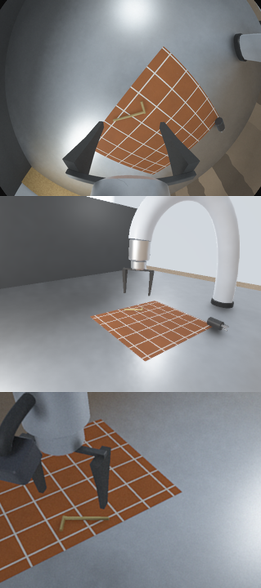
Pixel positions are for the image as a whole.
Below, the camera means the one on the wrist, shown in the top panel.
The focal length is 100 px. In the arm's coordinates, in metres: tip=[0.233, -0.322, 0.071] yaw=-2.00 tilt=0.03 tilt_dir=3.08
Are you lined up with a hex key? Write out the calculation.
Hex key: pixel (133, 114)
Going straight down, the gripper lands at: (131, 109)
Error right in the picture ≈ 0.004 m
Error up in the picture ≈ -0.011 m
Picture right, in the arm's axes = (cos(yaw), sin(yaw)) = (cos(-2.00), sin(-2.00)) = (-0.416, -0.909)
Picture up, in the arm's axes = (-sin(yaw), cos(yaw)) = (0.909, -0.416)
Move = error right × picture right + error up × picture up = 0.004 × (-0.416, -0.909) + (-0.011) × (0.909, -0.416) = (-0.012, 0.001) m
New position = tip + move = (0.233, -0.322) + (-0.012, 0.001) = (0.221, -0.321) m
Distance to move = √((-0.012)² + 0.001²) = 0.012 m
Lined up (within 0.02 m)? 0.012 < 0.02, so yes
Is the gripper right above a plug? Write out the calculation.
Plug: pixel (219, 124)
Going straight down, the gripper lands at: (131, 109)
Error right in the picture ≈ 0.250 m
Error up in the picture ≈ -0.044 m
Picture right, in the arm's axes = (cos(yaw), sin(yaw)) = (cos(-2.00), sin(-2.00)) = (-0.416, -0.909)
Picture up, in the arm's axes = (-sin(yaw), cos(yaw)) = (0.909, -0.416)
Move = error right × picture right + error up × picture up = 0.250 × (-0.416, -0.909) + (-0.044) × (0.909, -0.416) = (-0.144, -0.209) m
New position = tip + move = (0.233, -0.322) + (-0.144, -0.209) = (0.089, -0.531) m
Distance to move = √((-0.144)² + (-0.209)²) = 0.254 m
Lined up (within 0.02 m)? 0.254 ≥ 0.02, so no
